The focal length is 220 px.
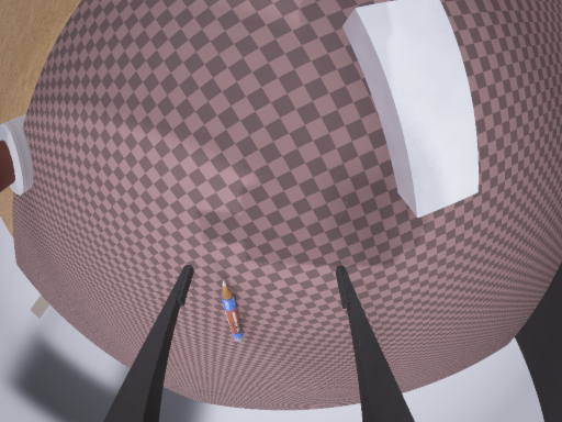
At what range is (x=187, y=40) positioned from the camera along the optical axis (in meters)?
0.080

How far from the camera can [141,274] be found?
0.577 feet

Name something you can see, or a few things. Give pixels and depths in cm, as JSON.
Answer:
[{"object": "block", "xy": [419, 99], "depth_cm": 6.5}, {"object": "pen", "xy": [232, 312], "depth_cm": 17.2}]

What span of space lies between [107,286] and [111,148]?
0.195 meters

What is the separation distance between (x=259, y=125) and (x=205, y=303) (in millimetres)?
165

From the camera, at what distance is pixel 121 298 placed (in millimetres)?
212

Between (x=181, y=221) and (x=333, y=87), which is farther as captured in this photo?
(x=181, y=221)

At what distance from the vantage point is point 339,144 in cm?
10.4

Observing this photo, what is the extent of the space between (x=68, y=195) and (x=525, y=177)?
0.395 metres

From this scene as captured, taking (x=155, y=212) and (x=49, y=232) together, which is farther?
(x=49, y=232)

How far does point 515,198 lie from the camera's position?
0.104 meters

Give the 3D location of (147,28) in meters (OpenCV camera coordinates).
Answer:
(-0.073, -0.100, 0.074)

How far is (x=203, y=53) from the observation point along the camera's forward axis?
84 millimetres

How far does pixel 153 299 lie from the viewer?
0.197 metres

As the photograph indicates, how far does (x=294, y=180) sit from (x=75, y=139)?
16.9 cm

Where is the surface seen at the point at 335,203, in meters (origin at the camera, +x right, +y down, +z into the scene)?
(0.031, -0.004, 0.122)

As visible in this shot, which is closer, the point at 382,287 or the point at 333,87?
the point at 333,87

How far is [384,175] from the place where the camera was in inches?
4.34
